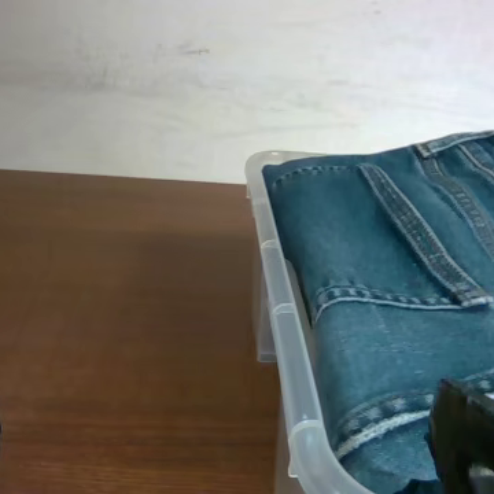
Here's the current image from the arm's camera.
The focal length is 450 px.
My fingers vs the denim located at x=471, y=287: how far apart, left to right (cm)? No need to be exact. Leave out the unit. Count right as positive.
12
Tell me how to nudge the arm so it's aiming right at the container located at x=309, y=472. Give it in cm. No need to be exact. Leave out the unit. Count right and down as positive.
[3, 4]
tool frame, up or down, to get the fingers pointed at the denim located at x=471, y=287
down
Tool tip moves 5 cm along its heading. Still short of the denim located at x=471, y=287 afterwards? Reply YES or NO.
YES
